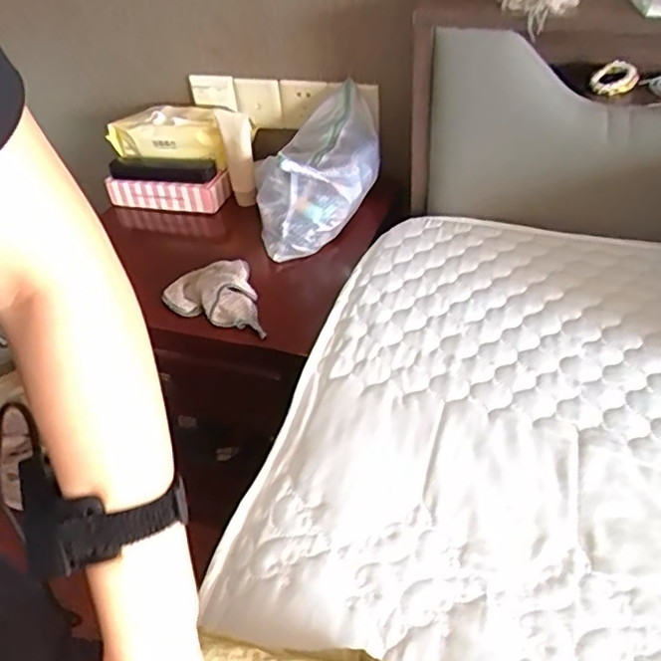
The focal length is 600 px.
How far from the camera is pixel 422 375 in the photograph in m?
0.663

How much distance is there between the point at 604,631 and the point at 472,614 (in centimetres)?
9.6

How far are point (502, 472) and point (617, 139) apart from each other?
510mm

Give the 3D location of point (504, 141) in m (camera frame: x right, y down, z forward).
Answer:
(0.312, -0.339, 1.079)

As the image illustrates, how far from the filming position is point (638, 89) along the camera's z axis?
2.511 ft

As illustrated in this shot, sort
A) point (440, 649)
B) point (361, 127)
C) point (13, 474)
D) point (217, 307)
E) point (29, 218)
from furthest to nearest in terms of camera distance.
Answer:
point (13, 474) → point (361, 127) → point (217, 307) → point (440, 649) → point (29, 218)

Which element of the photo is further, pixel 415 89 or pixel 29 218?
pixel 415 89

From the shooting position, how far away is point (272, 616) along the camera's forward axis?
18.89 inches

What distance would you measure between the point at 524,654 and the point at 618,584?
99mm

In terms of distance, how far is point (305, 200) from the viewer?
0.857m

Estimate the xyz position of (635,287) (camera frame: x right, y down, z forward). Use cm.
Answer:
(36.9, -5.2, 72.6)

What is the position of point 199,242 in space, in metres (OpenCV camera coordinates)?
(-0.226, -0.152, 1.036)

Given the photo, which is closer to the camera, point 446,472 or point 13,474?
point 446,472

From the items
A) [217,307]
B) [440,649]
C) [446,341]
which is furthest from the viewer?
[217,307]

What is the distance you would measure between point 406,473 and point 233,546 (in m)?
0.171

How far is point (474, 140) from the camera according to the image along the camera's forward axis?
1.174m

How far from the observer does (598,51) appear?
73.4 cm

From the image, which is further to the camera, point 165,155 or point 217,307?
point 165,155

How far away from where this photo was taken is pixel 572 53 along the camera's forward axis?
75.3 cm

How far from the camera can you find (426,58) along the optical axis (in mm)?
771

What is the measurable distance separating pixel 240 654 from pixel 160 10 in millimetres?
960

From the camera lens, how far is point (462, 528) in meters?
0.517

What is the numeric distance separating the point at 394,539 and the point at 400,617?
0.065m
